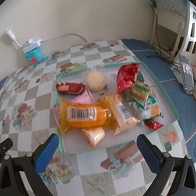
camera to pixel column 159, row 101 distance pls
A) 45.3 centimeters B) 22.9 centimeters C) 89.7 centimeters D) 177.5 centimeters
B) 22.9 centimeters
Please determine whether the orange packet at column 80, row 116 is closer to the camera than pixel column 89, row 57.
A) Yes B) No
A) Yes
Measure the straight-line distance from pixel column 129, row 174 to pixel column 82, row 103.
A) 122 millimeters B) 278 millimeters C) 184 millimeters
C) 184 millimeters
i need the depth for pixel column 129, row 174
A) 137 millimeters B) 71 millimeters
A) 137 millimeters
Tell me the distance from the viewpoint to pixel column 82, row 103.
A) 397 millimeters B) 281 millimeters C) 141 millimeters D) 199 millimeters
D) 199 millimeters
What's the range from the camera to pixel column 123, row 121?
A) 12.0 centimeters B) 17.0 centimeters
B) 17.0 centimeters
